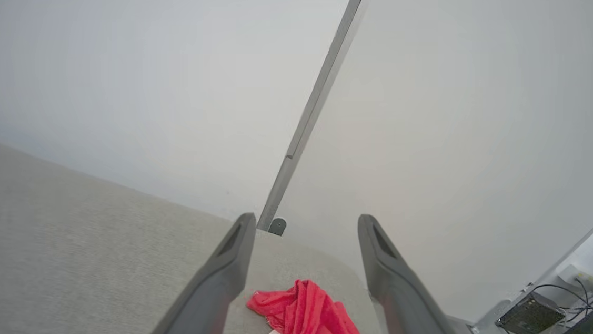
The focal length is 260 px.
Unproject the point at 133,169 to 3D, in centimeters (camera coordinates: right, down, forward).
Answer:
(-37.2, 0.7, 59.4)

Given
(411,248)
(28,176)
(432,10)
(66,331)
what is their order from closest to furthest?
1. (66,331)
2. (28,176)
3. (432,10)
4. (411,248)

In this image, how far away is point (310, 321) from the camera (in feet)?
1.008

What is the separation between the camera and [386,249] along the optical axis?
8.2 centimetres

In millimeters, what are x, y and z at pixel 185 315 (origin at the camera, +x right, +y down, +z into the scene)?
(-27, 37, 63)

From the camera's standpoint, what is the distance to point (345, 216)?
679 mm

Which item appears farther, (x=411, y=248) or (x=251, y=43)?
(x=411, y=248)

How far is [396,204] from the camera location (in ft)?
2.201

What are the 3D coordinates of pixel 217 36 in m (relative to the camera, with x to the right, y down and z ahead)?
(-0.147, -0.241, 0.485)

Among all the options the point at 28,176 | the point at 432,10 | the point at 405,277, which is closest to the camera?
the point at 405,277

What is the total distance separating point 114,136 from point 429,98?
2.244ft

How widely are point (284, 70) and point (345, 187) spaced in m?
0.308

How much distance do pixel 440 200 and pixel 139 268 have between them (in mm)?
676

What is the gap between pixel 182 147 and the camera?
0.582 m

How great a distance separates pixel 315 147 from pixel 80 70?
0.490 meters

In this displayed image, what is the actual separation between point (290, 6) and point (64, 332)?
54.6 centimetres

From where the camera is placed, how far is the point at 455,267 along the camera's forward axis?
0.781 m

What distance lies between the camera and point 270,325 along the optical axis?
1.027 feet

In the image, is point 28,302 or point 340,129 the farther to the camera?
point 340,129

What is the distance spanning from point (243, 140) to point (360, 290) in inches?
15.04

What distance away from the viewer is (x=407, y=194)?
660mm

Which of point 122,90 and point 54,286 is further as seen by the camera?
point 122,90

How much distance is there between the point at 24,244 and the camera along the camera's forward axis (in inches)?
10.79
